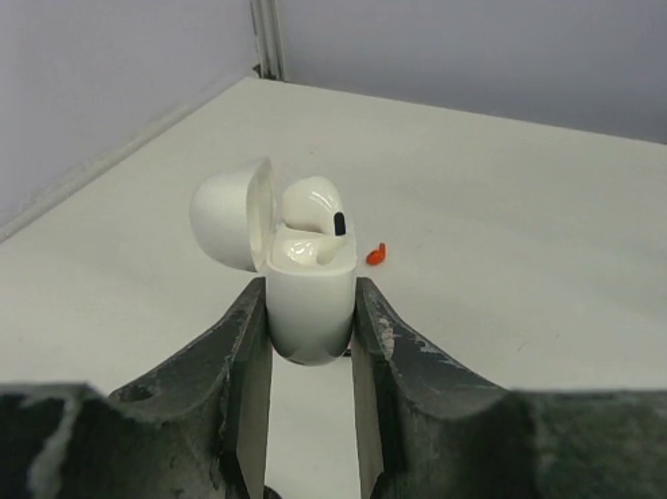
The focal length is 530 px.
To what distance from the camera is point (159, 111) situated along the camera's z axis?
776 millimetres

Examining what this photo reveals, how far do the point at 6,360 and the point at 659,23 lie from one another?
815 millimetres

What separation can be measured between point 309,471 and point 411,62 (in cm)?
65.7

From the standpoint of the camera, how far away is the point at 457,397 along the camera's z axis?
2.82 inches

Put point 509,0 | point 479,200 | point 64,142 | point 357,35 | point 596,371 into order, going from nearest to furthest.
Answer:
point 596,371 < point 479,200 < point 64,142 < point 509,0 < point 357,35

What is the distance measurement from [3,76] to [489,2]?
0.623 metres

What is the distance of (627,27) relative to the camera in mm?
659

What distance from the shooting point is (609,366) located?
0.427 m

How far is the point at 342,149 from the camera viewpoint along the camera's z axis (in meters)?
0.704

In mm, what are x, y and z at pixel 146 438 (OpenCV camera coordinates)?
(-16, 16, 44)

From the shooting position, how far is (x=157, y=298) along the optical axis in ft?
1.703

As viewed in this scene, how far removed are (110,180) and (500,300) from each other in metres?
0.512

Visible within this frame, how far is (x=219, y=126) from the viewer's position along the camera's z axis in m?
0.782

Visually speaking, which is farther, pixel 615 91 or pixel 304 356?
pixel 615 91

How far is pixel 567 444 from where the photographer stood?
0.033m

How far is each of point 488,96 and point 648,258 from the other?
388 mm

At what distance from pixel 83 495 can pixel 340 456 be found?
0.376 m

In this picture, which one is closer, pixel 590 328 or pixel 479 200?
pixel 590 328

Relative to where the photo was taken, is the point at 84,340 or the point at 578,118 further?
the point at 578,118

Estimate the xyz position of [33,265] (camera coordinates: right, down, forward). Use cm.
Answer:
(-33.1, 1.7, 57.0)

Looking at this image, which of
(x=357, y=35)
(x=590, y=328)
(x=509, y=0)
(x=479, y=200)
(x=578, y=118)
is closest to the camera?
(x=590, y=328)

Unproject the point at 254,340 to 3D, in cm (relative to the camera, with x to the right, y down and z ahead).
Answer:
(-1.5, 1.7, 10.2)

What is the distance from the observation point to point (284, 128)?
2.493 feet
